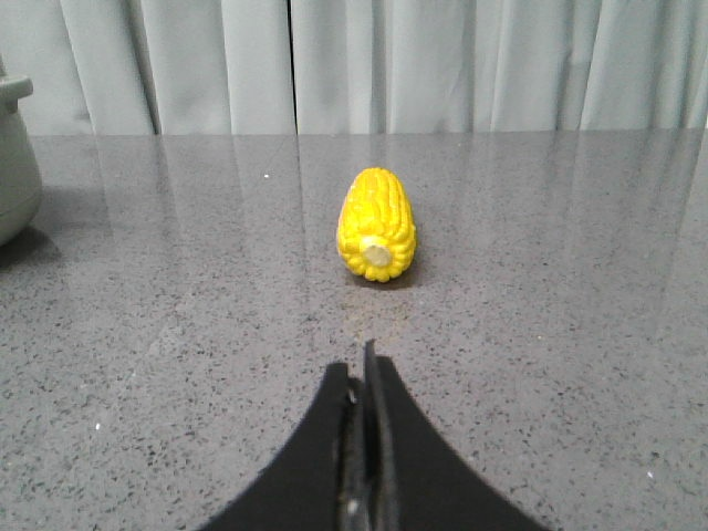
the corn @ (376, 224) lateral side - right
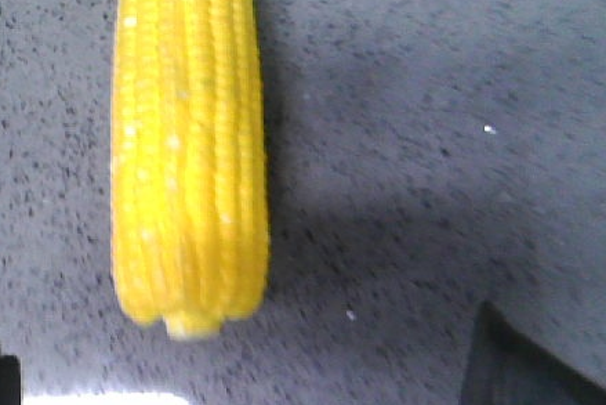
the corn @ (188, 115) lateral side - left
